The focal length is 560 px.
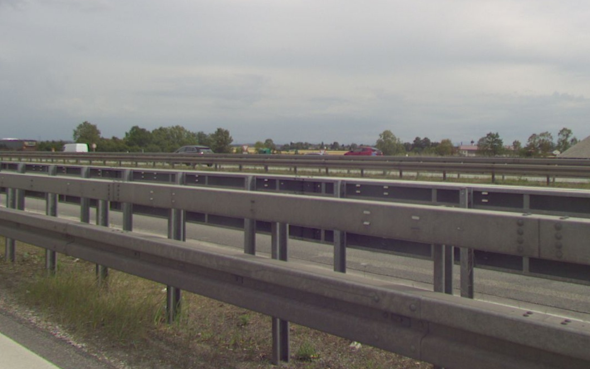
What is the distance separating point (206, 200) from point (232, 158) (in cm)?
1474

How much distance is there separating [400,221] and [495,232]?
1960mm

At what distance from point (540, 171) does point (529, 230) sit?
34.4 ft

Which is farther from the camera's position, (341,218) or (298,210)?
(298,210)

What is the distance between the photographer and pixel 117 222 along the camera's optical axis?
37.7 feet

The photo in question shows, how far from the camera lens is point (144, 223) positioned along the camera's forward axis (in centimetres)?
1119

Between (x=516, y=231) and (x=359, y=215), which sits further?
(x=359, y=215)

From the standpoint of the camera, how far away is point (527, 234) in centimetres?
898

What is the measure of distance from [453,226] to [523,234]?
1329 millimetres

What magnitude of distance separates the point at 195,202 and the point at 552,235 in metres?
9.10

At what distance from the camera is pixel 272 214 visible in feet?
39.5

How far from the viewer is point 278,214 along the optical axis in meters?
12.0

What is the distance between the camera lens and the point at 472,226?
32.8 feet

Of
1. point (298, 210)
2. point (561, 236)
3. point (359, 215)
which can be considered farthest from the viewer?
point (298, 210)

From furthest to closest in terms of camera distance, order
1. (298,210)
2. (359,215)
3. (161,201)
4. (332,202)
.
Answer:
(161,201) → (298,210) → (359,215) → (332,202)

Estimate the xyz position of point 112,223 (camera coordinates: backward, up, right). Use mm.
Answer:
(-11202, -718, -3573)

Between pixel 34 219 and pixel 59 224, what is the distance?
1318mm

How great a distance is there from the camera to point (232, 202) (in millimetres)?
14530

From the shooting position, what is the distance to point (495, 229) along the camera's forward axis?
31.5ft

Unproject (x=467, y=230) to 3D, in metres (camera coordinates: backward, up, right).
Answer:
(-9.57, -0.77, 2.98)

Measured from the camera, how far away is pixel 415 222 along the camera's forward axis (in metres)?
10.5

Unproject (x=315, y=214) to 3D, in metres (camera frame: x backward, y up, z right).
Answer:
(-12.18, -0.62, 0.47)

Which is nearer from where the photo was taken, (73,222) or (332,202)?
(332,202)
